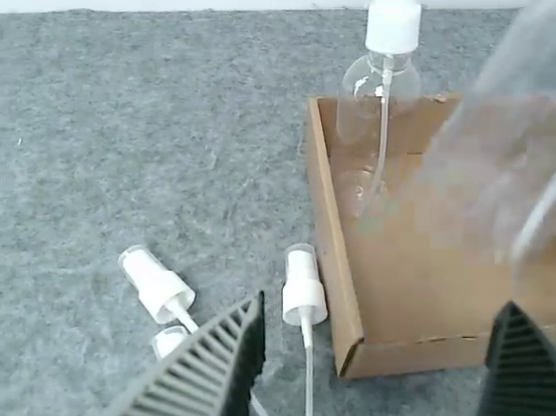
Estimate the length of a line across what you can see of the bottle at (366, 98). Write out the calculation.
Actual size ≈ 3.8 cm
Opposite edges: (341, 89), (405, 113)
Apparent size = √((405 − 341)² + (113 − 89)²) = 68 px
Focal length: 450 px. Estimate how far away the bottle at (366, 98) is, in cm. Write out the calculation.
Depth = focal length × actual size / apparent size = 450 × 3.8 / 68 = 25.1 cm
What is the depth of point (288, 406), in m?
0.23
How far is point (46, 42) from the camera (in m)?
0.40
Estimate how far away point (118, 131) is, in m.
0.34
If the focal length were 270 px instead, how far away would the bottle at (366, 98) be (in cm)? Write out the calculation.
Depth = focal length × actual size / apparent size = 270 × 3.8 / 68 = 15.1 cm
